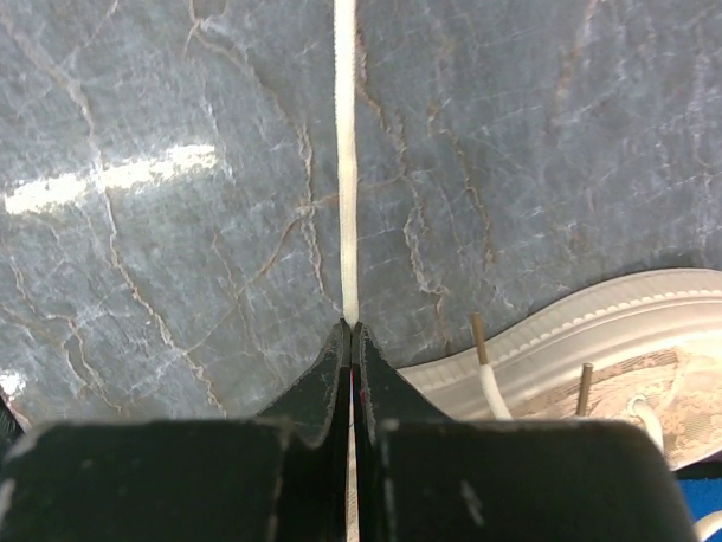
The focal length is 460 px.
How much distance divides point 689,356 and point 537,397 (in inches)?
2.52

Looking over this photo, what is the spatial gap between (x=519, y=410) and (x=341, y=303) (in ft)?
0.269

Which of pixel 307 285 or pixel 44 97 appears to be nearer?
pixel 44 97

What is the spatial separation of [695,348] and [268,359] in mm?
175

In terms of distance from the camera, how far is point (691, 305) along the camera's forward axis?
0.629 ft

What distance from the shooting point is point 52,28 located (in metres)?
0.138

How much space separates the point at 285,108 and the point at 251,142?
0.056 ft

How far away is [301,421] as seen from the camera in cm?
7.8

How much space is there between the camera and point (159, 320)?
0.605 feet

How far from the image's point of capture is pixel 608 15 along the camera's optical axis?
0.552 ft

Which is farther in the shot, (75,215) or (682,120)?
(682,120)

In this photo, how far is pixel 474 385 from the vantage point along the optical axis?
19.6 centimetres

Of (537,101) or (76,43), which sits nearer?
(76,43)

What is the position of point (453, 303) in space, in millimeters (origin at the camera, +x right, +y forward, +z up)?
(42, 208, -15)

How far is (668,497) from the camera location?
0.104ft

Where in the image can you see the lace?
(346, 166)

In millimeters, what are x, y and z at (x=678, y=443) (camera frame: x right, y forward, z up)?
(146, 211, -79)

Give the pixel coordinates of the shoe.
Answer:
[598,356]

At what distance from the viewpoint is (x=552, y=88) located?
0.176 m
